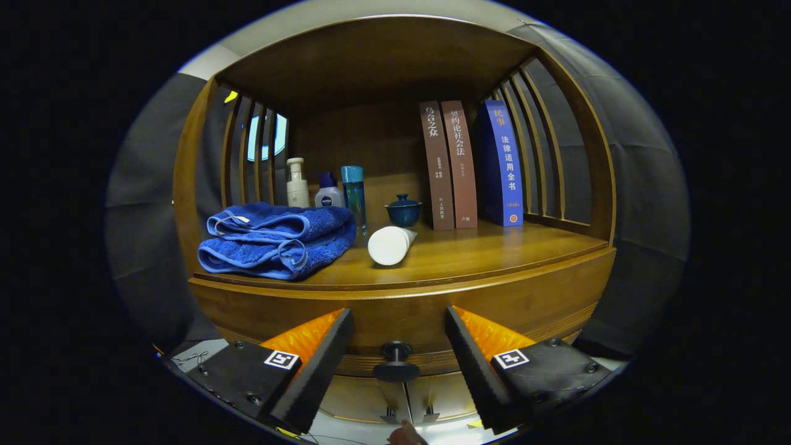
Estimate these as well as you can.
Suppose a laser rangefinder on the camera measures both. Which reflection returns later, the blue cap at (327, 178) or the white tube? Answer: The blue cap
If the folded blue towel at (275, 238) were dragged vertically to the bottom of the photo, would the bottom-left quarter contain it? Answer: Yes
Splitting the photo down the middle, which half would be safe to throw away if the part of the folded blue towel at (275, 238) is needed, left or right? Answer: Right
